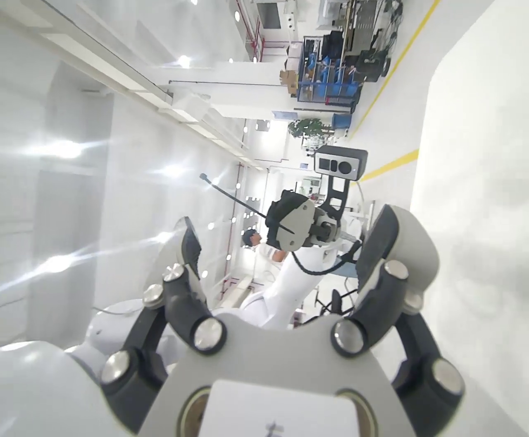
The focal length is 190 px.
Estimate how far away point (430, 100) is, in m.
0.466
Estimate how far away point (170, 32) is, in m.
4.273
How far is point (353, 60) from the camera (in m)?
3.349
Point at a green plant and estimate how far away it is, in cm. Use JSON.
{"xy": [307, 126], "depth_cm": 549.0}
